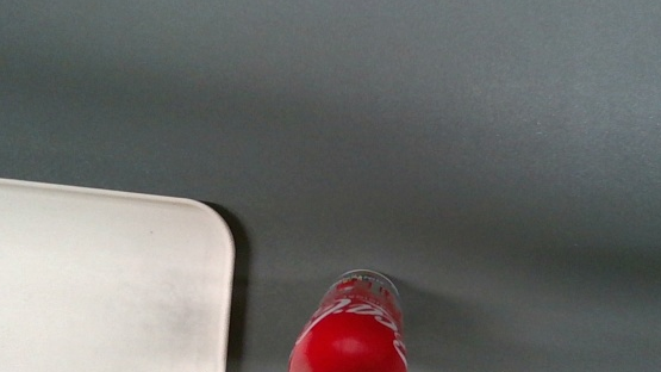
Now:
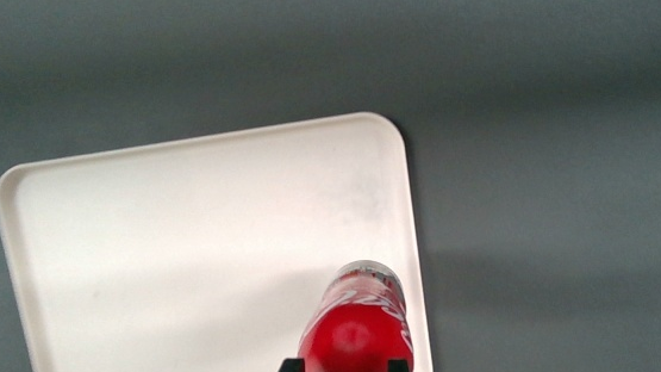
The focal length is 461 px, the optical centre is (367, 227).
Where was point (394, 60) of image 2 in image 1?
[248, 141]
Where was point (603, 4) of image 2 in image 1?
[518, 137]
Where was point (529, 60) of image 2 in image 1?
[415, 182]
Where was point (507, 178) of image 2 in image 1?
hidden
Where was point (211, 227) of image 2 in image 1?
out of view
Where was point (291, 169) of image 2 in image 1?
[90, 245]
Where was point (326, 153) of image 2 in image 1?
[139, 235]
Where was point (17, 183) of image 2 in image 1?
out of view
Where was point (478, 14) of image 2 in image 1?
[363, 111]
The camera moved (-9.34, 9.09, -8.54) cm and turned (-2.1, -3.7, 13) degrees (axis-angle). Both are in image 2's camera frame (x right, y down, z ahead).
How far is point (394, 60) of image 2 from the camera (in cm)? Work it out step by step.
Match in image 1: (248, 141)
Lens distortion: small
Without the rotation = (248, 141) rotated by (2.1, 3.7, -13) degrees = (260, 150)
Shift in x = 260 - 394 = -134 px
Pixels from centre = 260 - 367 = -107 px
Depth = (focal length × move right - pixels from centre × move ahead) / shift = (461 × (-9.34) - (-107) × (-8.54)) / (-134) = (-4305.74 - 913.78) / (-134) = -5219.52 / (-134) = 39.0 cm
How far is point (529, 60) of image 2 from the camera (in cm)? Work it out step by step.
Match in image 1: (415, 182)
Lens distortion: small
Without the rotation = (415, 182) rotated by (2.1, 3.7, -13) degrees = (432, 151)
Shift in x = 432 - 529 = -97 px
Pixels from centre = 432 - 367 = 65 px
Depth = (focal length × move right - pixels from centre × move ahead) / shift = (461 × (-9.34) - 65 × (-8.54)) / (-97) = (-4305.74 - (-555.1)) / (-97) = -3750.64 / (-97) = 38.7 cm
